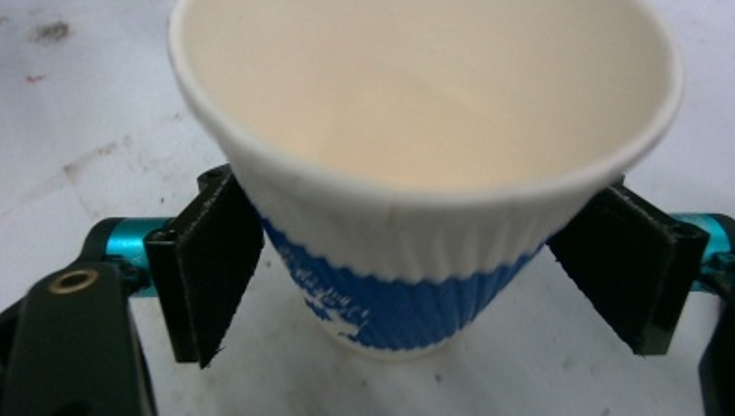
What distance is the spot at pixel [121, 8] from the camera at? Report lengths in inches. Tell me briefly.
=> That's 11.1 inches.
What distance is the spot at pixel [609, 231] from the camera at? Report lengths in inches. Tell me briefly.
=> That's 3.1 inches.
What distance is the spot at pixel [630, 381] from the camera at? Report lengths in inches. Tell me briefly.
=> That's 4.4 inches.
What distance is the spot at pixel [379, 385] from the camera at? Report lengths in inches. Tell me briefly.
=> That's 4.6 inches.
